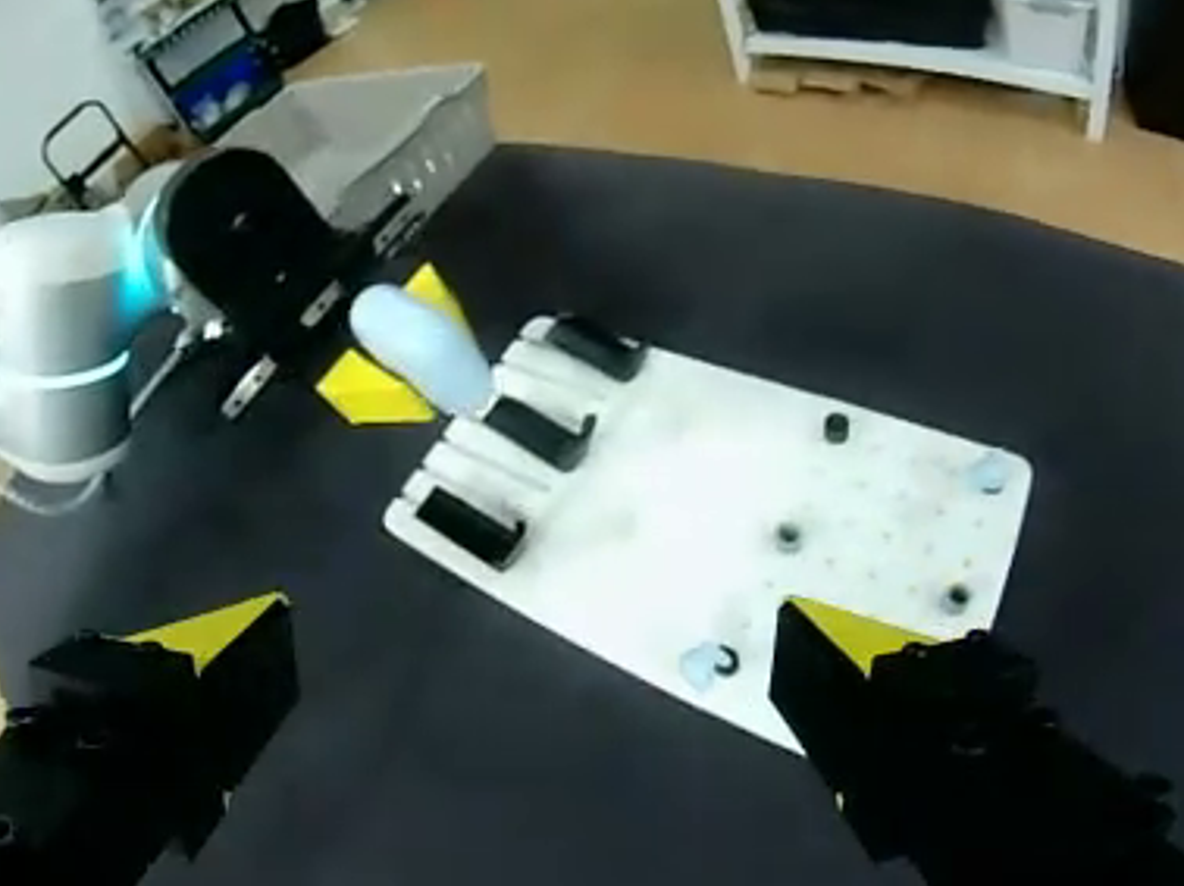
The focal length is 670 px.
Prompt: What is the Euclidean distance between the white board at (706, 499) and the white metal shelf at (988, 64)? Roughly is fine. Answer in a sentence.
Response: The vector from the white board at (706, 499) to the white metal shelf at (988, 64) has a length of 186cm.

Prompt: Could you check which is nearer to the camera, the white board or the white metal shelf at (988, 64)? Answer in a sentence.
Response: Weighing the white board against the white metal shelf at (988, 64) for camera distance, the nearer is the white board.

